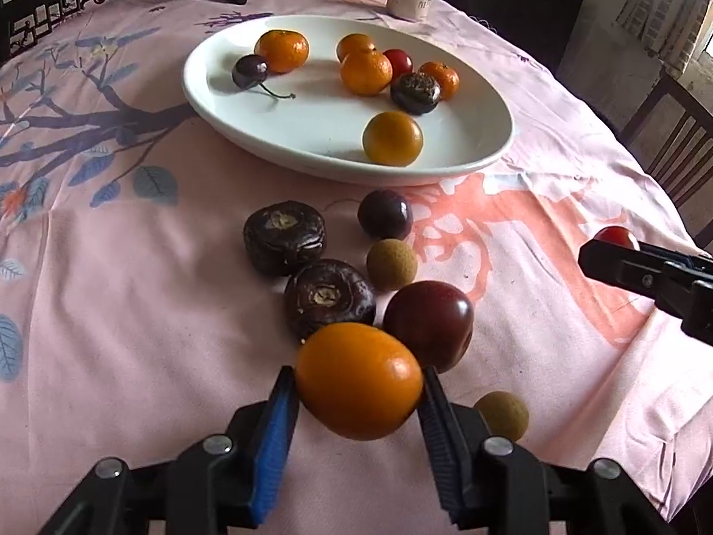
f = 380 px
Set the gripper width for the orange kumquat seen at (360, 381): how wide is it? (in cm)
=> Around 3.9 centimetres
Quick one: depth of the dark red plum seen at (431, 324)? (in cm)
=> Around 14.2 centimetres
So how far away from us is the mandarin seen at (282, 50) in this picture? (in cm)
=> Around 25.1 centimetres
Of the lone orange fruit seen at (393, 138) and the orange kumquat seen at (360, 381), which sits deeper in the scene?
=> The lone orange fruit
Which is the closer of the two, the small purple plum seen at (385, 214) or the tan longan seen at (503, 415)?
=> The tan longan
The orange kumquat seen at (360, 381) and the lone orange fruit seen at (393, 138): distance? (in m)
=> Around 0.148 metres
